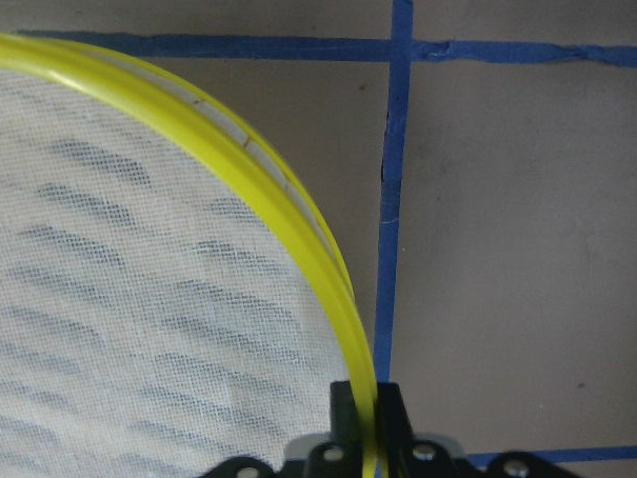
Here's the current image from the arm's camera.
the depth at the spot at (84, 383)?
17.1 centimetres

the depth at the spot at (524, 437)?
30.6 centimetres

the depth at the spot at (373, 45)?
23.3 centimetres

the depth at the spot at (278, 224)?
11.5 centimetres

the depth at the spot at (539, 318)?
28.2 centimetres

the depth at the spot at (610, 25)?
23.6 centimetres

